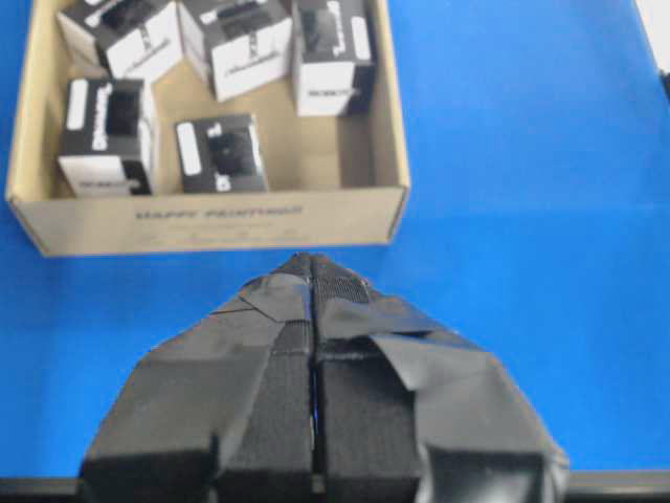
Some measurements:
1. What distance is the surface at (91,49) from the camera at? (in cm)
43.7 cm, roughly.
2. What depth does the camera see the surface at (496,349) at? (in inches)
The surface at (496,349) sits about 16.1 in away.
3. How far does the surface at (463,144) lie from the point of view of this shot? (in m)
The depth is 0.477 m.
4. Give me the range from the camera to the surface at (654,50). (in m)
Close to 0.530 m.
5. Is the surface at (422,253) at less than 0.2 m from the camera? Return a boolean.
False
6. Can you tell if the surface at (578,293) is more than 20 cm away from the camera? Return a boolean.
True
